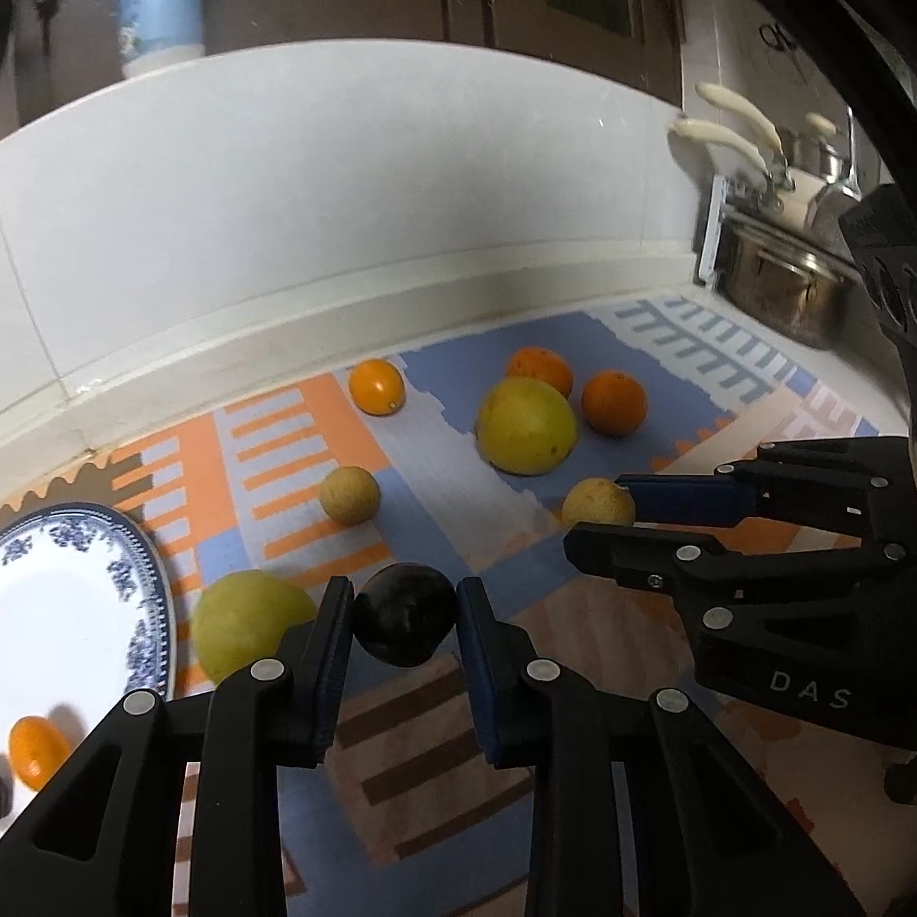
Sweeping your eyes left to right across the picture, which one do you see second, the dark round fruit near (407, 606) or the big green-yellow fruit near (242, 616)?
the dark round fruit
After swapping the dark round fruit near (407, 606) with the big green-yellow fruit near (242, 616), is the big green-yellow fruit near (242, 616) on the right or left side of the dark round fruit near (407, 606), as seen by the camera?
right
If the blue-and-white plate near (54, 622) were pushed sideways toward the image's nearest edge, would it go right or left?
left
